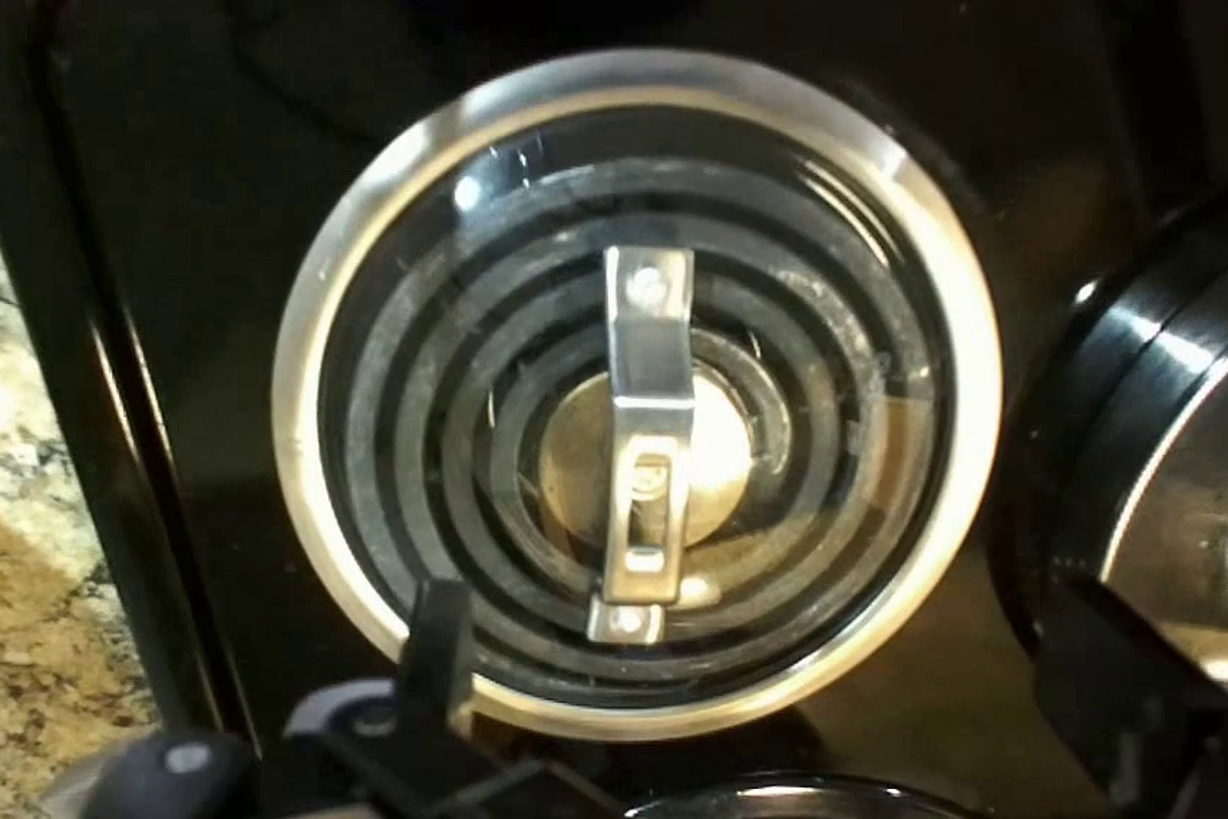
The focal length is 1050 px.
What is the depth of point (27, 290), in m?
0.25
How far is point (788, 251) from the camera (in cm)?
25.0
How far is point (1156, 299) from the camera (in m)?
0.27
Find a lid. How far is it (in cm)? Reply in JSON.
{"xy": [637, 387], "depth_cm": 24.2}
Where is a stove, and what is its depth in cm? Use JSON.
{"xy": [587, 304], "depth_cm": 25.6}
